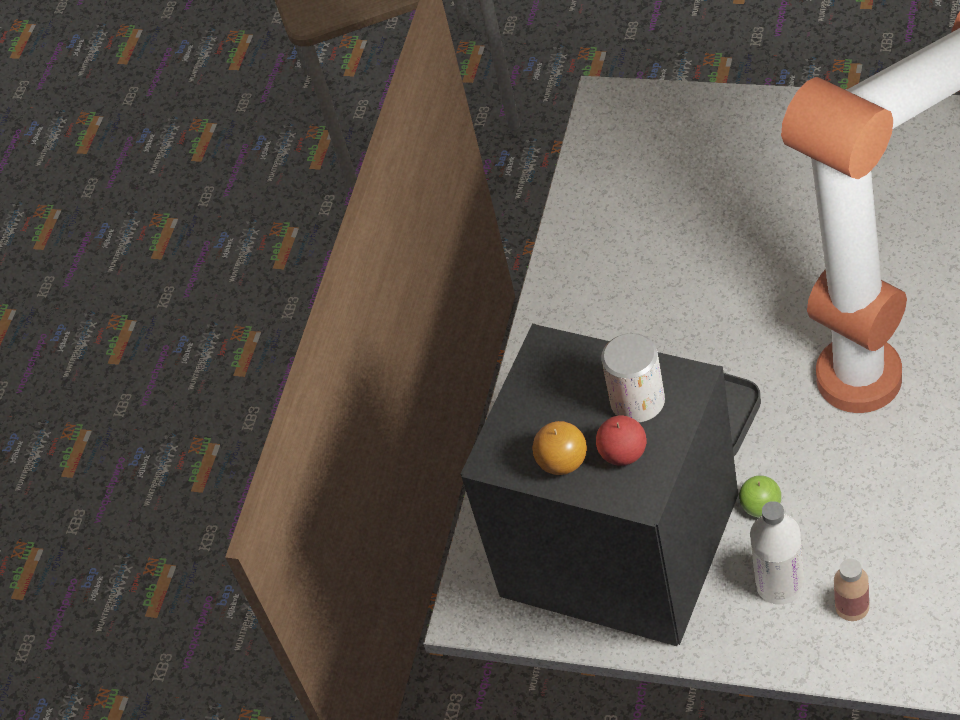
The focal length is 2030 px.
How distant is the can @ (633,377) from the surface at (508,626)? Report lengths in meters. Leave out the unit. 0.50
How distant is the bottle @ (851,591) from the surface at (644,621)? Report lengths in meters. Leave out the unit. 0.29
How distant is the surface at (531,369) from the surface at (79,257)? Report lengths in meters. Leave out the unit. 1.92
How distant is the surface at (740,406) from the surface at (859,123)? Report lengths in meters. Leave out the unit. 0.66
Check if the surface at (114,623) is closer to camera than the can @ (633,377). Return a boolean. false
Farther one, the surface at (79,257) or the bottle @ (851,591)? surface at (79,257)
